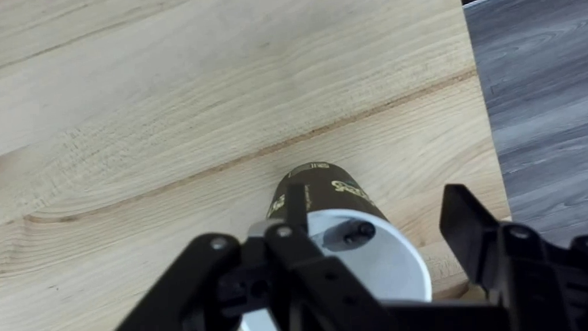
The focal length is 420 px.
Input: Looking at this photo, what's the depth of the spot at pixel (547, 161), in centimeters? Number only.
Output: 123.2
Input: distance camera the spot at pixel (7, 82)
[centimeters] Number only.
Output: 26.2
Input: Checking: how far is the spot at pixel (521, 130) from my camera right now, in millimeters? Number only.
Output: 1201
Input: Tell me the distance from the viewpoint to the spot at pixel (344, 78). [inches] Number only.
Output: 10.5
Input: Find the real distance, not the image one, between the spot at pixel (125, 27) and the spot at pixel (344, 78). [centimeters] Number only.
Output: 13.6
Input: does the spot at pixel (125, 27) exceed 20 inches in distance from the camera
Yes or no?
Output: No
